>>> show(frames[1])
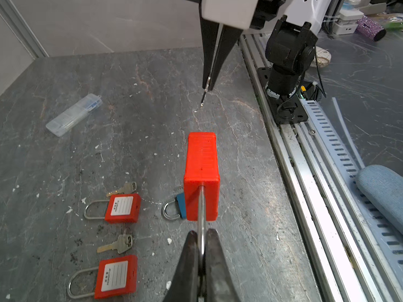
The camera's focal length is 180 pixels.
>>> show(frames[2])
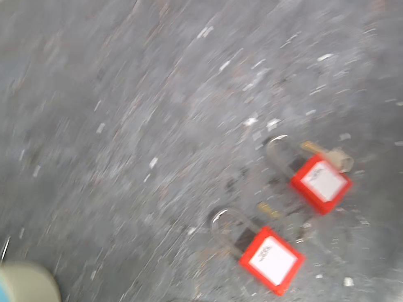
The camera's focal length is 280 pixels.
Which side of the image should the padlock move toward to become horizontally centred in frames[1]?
Right.
